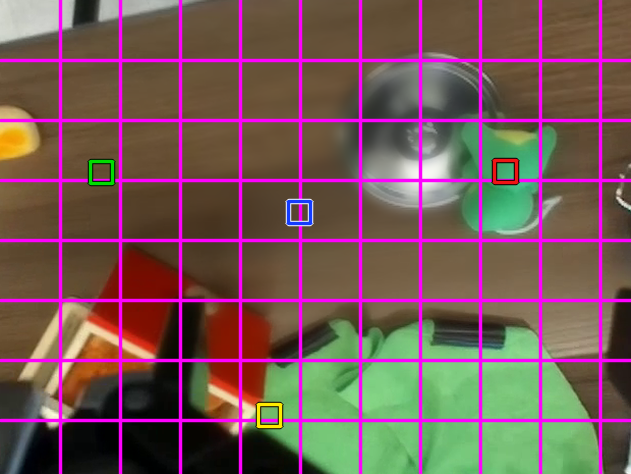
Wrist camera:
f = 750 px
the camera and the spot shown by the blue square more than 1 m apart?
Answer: No.
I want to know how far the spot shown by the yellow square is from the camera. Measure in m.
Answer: 0.554 m.
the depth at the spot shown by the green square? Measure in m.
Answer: 0.495 m.
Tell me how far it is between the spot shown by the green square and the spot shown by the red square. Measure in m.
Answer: 0.260 m.
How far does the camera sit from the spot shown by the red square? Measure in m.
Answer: 0.443 m.
